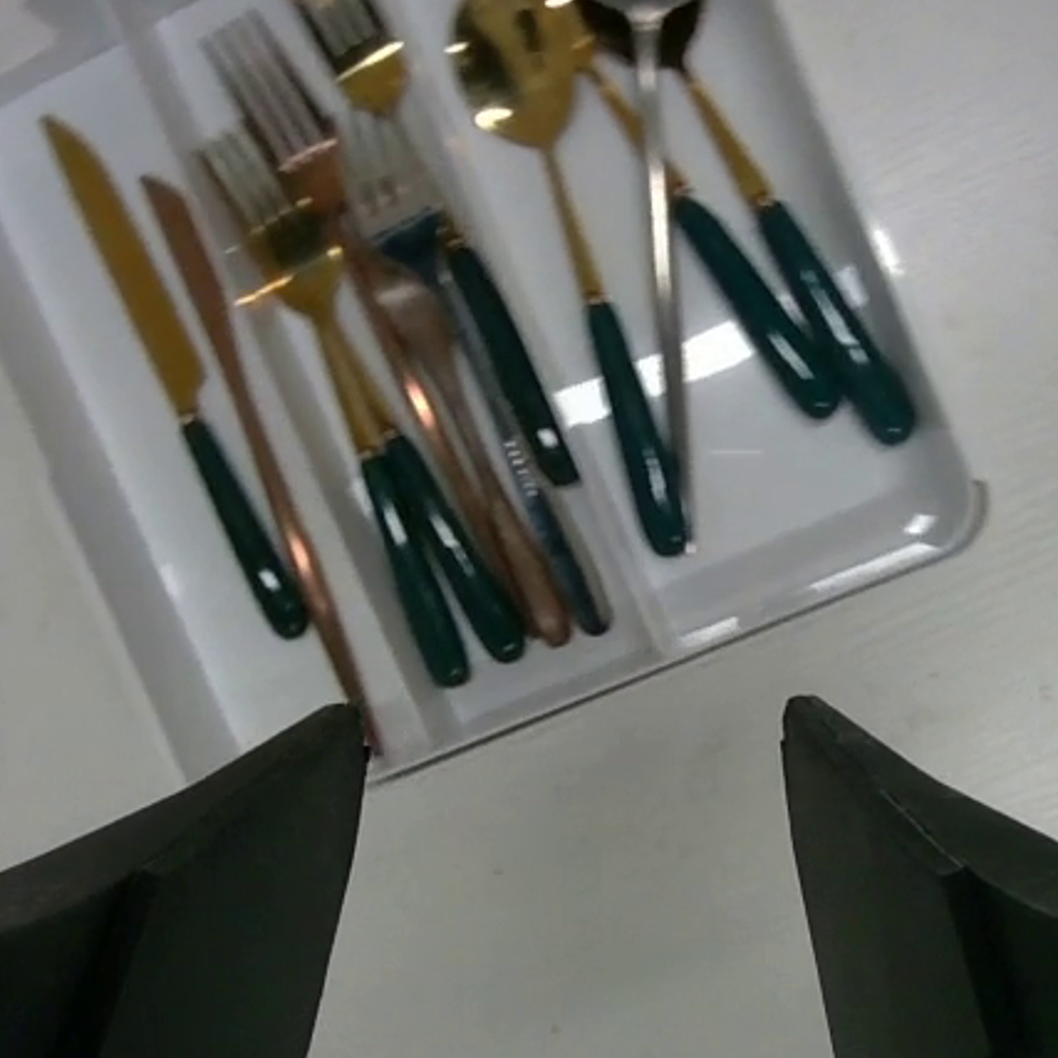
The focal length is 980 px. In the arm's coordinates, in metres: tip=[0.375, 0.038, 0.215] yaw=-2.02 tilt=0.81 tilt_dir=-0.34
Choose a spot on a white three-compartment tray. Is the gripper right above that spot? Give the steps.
White three-compartment tray: at (813, 511)
Where the gripper would land: (657, 615)
Gap right in the picture ≈ 0.051 m
Gap up in the picture ≈ 0.035 m
Picture right, in the arm's axes = (cos(yaw), sin(yaw)) = (cos(-2.02), sin(-2.02)) = (-0.434, -0.901)
Picture up, in the arm's axes = (-sin(yaw), cos(yaw)) = (0.901, -0.434)
Move = gap right × picture right + gap up × picture up = 0.051 × (-0.434, -0.901) + 0.035 × (0.901, -0.434) = (0.009, -0.061) m
Goal = tip + move = (0.375, 0.038) + (0.009, -0.061) = (0.384, -0.023) m
Length of the move = √(0.009² + (-0.061)²) = 0.062 m
Lined up (within 0.02 m)? 0.062 ≥ 0.02, so no
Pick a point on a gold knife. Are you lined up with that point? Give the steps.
Gold knife: at (110, 221)
Where the gripper would land: (657, 615)
Gap right in the picture ≈ -0.185 m
Gap up in the picture ≈ 0.136 m
Picture right, in the arm's axes = (cos(yaw), sin(yaw)) = (cos(-2.02), sin(-2.02)) = (-0.434, -0.901)
Picture up, in the arm's axes = (-sin(yaw), cos(yaw)) = (0.901, -0.434)
Move = gap right × picture right + gap up × picture up = -0.185 × (-0.434, -0.901) + 0.136 × (0.901, -0.434) = (0.203, 0.108) m
Goal = tip + move = (0.375, 0.038) + (0.203, 0.108) = (0.578, 0.146) m
Length of the move = √(0.203² + 0.108²) = 0.230 m
Lined up (within 0.02 m)? 0.230 ≥ 0.02, so no
